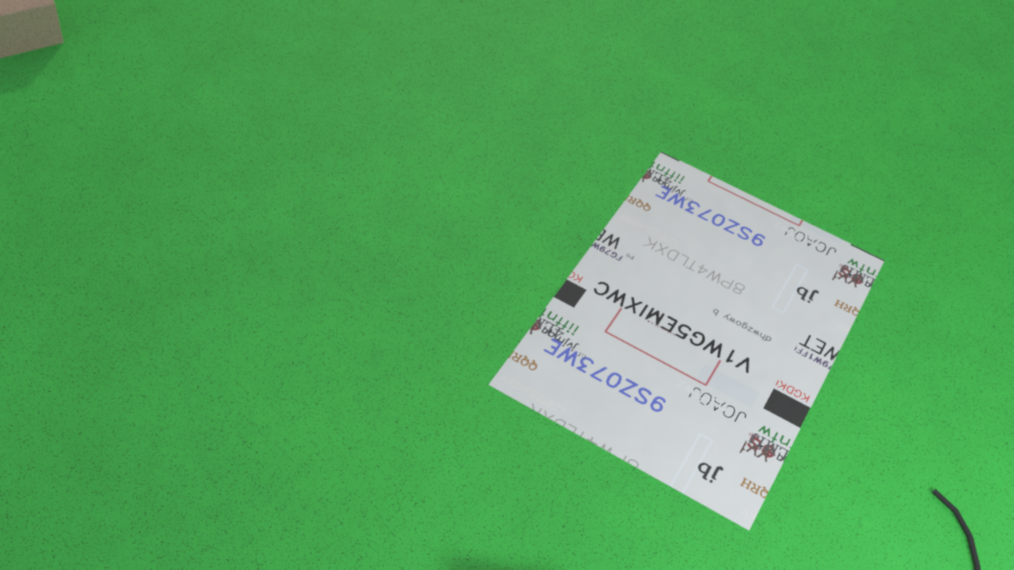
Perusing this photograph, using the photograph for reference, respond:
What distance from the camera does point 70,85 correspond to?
3.301 ft

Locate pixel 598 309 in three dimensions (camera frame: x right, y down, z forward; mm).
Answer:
(71, 19, 924)

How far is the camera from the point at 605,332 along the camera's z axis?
912 millimetres

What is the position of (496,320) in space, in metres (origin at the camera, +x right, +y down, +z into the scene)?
(-0.008, 0.027, 0.906)

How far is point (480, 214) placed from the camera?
3.186 feet

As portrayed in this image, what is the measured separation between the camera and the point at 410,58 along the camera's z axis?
1.08 m

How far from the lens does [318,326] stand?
883 millimetres

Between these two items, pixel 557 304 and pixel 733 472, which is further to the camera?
pixel 557 304

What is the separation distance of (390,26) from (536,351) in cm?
38.1

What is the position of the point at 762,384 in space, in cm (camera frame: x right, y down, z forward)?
(19.3, 7.5, 89.9)

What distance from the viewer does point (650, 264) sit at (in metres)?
0.96

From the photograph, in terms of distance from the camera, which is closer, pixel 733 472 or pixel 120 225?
pixel 733 472

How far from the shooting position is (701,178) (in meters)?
1.03

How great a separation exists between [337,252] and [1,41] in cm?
35.2

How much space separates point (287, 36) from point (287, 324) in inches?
12.78

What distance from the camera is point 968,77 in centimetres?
115.9

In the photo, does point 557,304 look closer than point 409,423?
No

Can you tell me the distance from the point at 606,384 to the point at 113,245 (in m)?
0.39

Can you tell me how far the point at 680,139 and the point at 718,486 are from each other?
1.138 feet

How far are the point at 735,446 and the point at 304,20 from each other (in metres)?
0.55

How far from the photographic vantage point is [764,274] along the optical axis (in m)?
0.97
